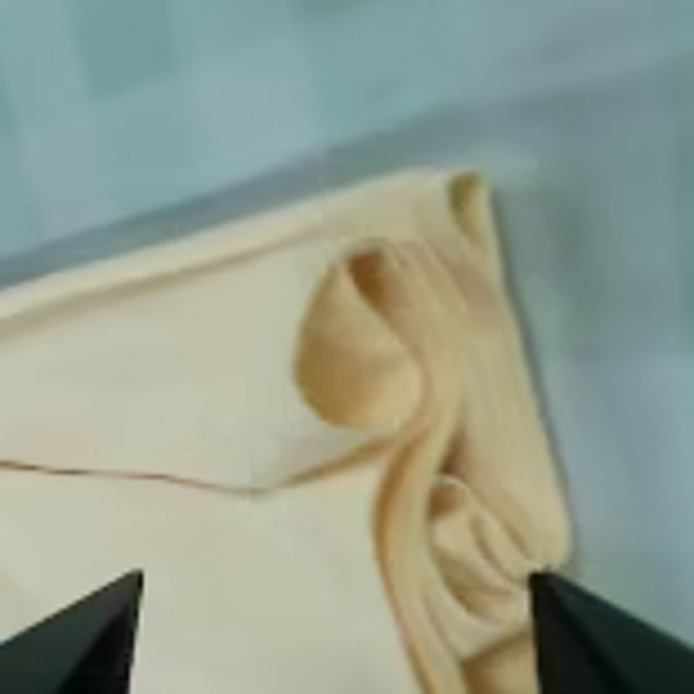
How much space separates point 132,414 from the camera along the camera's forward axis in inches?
12.16

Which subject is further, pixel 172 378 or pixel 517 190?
pixel 172 378

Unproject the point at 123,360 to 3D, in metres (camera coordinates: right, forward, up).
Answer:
(-0.067, 0.306, -0.004)

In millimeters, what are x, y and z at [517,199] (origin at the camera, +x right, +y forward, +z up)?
(33, 204, 29)

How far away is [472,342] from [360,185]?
0.140 ft

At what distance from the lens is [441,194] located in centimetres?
21.1

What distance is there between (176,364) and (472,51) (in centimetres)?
13.1

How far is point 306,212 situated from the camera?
0.240 m

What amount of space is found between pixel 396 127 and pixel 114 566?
7.88 inches

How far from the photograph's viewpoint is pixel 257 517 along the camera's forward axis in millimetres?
290

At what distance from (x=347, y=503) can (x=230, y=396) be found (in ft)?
0.145

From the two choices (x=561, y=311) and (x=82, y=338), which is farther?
(x=82, y=338)

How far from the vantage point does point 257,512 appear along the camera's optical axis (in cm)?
28.9

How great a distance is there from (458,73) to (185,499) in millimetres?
162

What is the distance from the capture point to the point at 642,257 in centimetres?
19.1

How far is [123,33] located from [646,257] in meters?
0.146

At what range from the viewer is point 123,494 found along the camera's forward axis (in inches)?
13.01

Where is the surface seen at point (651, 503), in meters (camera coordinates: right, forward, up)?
(0.062, 0.209, -0.032)

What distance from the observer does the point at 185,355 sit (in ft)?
0.940

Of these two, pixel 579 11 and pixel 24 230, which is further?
pixel 24 230

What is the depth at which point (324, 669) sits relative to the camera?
0.293m
